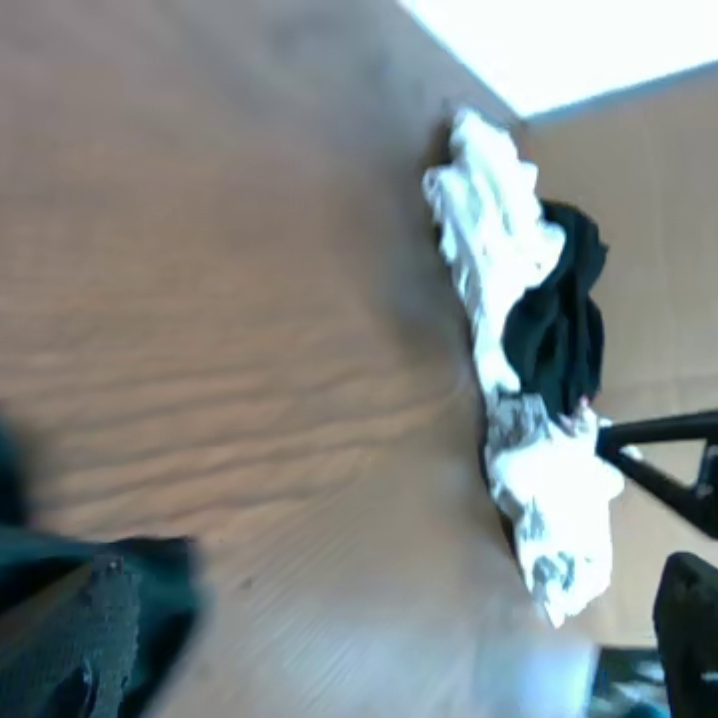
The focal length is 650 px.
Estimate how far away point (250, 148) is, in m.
0.322
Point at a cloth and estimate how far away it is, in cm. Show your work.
Pixel: (553, 485)
Opposite edges: (467, 111), (585, 606)
Span in pixels = √((585 - 467)² + (606 - 111)²) = 509 px
Actual span ≈ 52.3 cm
Distance = focal length × actual span / span in pixels = 650 × 52.3 / 509 = 66.8 cm
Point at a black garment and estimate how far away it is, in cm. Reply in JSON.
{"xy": [553, 330], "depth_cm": 65.9}
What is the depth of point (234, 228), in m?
0.302
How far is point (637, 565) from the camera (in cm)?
97.1
